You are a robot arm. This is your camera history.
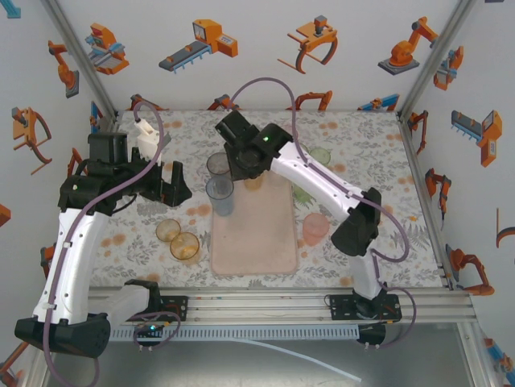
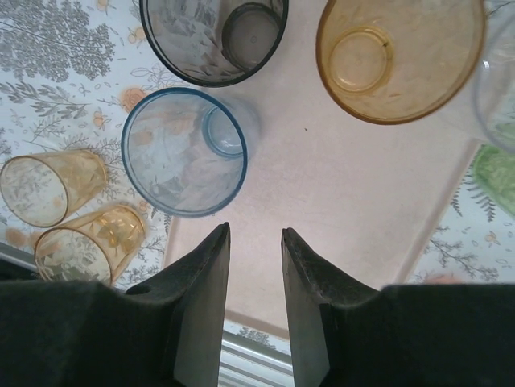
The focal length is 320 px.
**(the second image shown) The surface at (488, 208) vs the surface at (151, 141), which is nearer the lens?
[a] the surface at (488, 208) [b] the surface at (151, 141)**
[b] the surface at (151, 141)

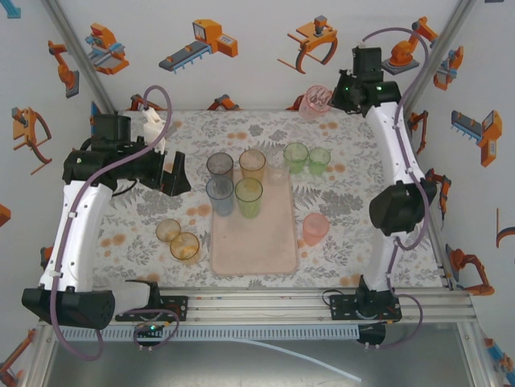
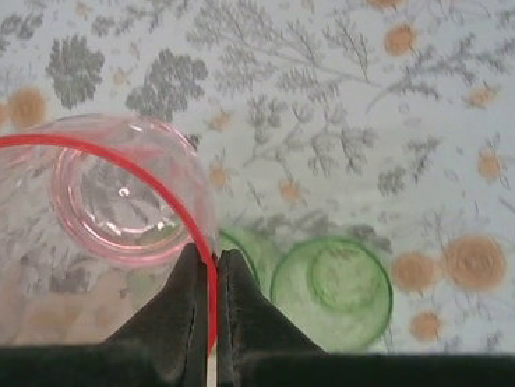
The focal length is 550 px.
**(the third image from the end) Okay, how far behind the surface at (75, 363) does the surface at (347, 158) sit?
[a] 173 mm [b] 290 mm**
[b] 290 mm

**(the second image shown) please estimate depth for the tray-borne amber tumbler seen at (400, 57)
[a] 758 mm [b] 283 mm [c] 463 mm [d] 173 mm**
[b] 283 mm

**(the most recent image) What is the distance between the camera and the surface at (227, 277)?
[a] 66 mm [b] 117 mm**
[b] 117 mm

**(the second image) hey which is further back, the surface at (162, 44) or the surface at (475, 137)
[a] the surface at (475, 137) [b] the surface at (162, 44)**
[a] the surface at (475, 137)

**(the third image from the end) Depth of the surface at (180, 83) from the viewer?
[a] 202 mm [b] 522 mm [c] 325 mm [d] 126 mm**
[c] 325 mm

